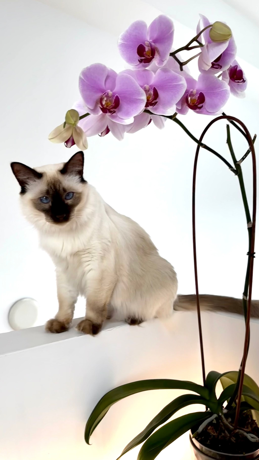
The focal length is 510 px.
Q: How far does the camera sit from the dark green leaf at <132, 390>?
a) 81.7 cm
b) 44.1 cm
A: a
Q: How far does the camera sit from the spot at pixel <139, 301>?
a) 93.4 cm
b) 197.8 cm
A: a
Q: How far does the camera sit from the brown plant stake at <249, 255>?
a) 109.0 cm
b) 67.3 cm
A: b
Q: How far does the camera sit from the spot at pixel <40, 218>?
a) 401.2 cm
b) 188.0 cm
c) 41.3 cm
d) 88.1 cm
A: d
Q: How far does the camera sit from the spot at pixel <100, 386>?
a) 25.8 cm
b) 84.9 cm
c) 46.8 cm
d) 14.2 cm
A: b
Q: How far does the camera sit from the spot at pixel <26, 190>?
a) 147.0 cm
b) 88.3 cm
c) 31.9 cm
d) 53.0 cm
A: b
